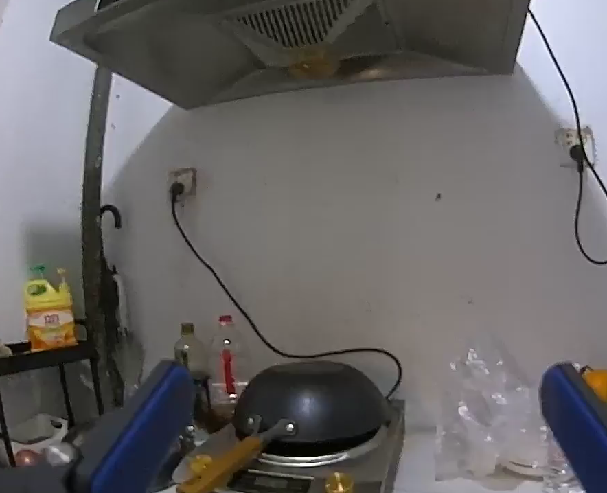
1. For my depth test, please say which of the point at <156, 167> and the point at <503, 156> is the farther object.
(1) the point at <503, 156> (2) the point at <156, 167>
2
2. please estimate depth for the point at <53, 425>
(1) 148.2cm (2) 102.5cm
2
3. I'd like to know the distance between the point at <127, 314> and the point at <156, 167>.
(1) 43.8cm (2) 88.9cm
1
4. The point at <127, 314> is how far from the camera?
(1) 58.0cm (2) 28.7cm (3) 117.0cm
3
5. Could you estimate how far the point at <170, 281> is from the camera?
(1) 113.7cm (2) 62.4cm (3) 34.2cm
1
